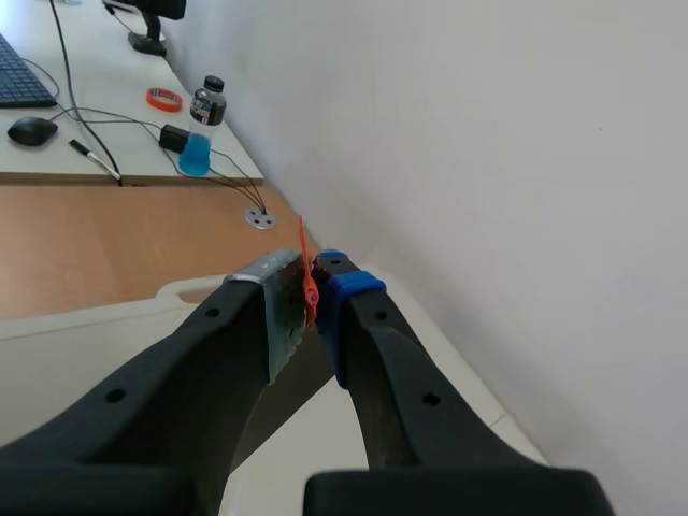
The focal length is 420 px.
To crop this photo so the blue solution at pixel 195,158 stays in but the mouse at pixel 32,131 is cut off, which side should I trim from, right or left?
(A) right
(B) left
B
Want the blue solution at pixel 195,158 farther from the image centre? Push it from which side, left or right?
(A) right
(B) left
A
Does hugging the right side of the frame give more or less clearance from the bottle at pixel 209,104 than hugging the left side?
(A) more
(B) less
A
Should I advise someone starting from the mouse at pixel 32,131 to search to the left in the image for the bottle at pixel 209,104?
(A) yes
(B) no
B
